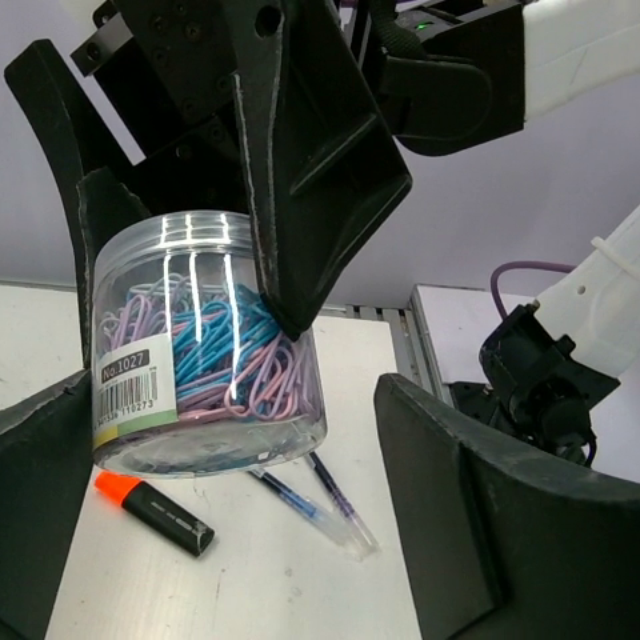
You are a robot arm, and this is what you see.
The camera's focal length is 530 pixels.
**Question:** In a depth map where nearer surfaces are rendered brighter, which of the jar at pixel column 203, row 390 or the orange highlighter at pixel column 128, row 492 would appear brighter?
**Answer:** The jar

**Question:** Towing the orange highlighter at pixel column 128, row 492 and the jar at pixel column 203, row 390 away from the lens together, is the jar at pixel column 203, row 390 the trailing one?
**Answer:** Yes

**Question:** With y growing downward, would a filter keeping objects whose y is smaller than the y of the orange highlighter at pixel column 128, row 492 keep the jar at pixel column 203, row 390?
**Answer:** Yes

